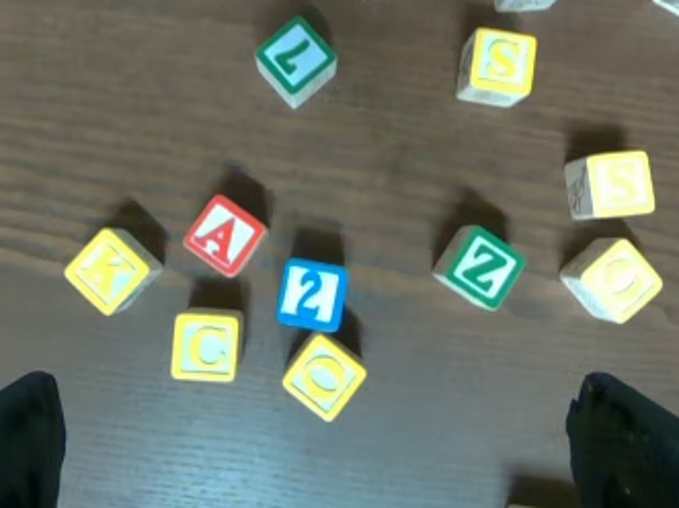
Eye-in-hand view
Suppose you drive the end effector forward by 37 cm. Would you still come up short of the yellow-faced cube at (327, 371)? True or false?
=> False
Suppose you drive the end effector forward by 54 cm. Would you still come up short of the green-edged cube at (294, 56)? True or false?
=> False
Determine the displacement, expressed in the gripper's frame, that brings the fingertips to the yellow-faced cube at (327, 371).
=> 0.8 cm to the right, 14.5 cm down, 16.7 cm forward
